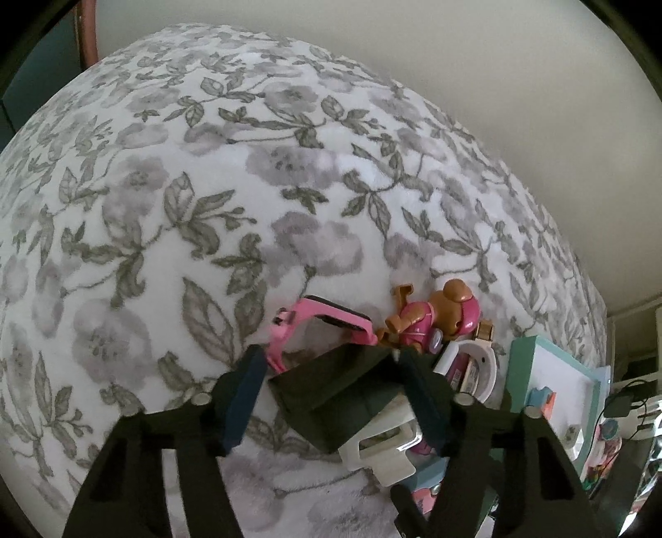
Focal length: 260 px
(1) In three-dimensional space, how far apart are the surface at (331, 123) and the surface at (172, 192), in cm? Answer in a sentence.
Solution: The surface at (331, 123) and the surface at (172, 192) are 16.8 centimeters apart.
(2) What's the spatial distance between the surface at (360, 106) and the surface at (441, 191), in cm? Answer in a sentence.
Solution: The distance from the surface at (360, 106) to the surface at (441, 191) is 14.3 centimeters.
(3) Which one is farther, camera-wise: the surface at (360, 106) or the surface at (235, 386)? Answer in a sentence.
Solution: Given the surface at (360, 106) and the surface at (235, 386), the farther one from the lens is the surface at (360, 106).
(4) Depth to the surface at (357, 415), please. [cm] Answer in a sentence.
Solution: The surface at (357, 415) appears at a camera distance of 10.4 centimeters.
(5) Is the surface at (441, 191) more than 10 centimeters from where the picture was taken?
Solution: yes
